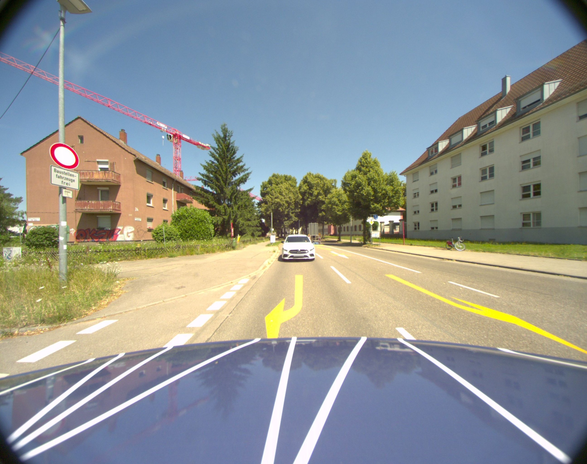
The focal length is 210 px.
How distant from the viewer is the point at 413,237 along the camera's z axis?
3455cm

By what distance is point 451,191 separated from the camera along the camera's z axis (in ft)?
89.2

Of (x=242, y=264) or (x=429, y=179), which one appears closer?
(x=242, y=264)

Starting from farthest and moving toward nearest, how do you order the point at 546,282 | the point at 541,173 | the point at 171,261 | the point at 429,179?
the point at 429,179 > the point at 541,173 > the point at 171,261 > the point at 546,282

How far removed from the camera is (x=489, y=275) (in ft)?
27.1

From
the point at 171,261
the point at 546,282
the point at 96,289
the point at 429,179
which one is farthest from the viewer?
the point at 429,179

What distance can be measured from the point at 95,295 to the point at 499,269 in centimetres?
1481

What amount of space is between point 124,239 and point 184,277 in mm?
17885

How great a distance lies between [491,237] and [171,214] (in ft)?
126

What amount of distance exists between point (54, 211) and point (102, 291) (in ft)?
73.7

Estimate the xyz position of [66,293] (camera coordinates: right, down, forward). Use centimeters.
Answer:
(-511, 132, 462)

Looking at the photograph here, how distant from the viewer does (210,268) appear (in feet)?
30.3

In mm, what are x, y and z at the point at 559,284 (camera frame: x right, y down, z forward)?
(8576, 1613, 6675)

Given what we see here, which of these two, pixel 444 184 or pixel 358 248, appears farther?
pixel 444 184

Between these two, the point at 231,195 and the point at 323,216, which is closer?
the point at 231,195

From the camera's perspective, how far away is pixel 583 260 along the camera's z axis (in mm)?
9617

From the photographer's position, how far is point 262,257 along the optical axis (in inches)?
509

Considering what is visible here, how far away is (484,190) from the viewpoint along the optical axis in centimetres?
2292

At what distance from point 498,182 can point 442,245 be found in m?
9.75

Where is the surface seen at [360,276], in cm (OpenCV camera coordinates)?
(242, 155, 758)

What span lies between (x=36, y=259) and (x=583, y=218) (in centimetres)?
3608

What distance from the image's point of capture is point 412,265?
1063 cm

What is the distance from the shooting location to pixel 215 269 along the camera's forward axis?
29.3ft
